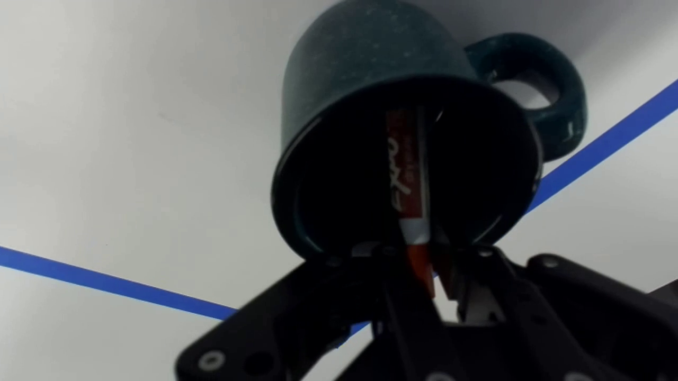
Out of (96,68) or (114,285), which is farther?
(114,285)

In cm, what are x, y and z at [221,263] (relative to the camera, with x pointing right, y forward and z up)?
(-9.5, 30.9, -5.7)

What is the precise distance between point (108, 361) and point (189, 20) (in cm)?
38.1

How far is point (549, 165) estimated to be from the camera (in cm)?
27.3

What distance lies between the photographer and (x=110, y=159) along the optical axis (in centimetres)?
22.9

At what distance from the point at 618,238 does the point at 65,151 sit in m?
0.43

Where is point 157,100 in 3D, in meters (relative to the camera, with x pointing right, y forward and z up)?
(-0.097, 0.206, 0.049)

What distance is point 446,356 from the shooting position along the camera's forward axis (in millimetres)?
75

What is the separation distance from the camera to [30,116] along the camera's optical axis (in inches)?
8.03

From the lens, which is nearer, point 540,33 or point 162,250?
point 540,33

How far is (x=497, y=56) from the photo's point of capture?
0.587 feet

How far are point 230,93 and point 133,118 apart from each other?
5.6 centimetres

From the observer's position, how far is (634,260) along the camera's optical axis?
0.38m

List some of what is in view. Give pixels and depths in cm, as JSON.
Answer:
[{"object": "marker", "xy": [409, 180], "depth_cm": 15.6}]

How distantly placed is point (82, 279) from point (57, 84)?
0.574 ft

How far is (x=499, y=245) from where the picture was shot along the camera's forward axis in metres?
0.33

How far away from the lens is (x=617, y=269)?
0.38 m
